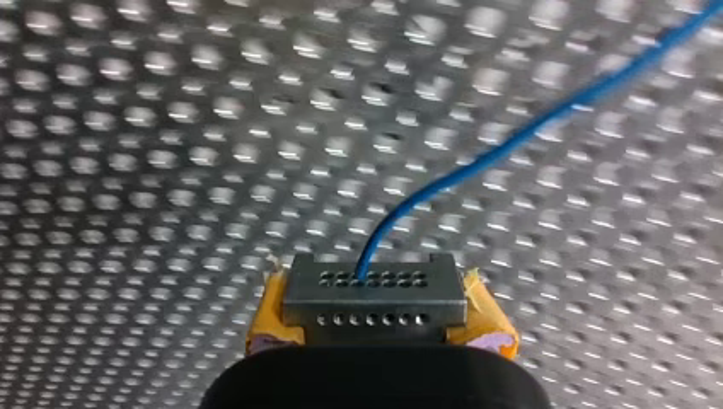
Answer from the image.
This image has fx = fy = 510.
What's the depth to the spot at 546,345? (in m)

0.255 m

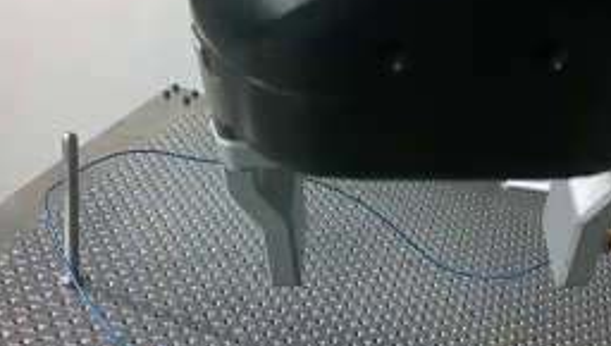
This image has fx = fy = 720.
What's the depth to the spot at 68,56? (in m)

1.745 m

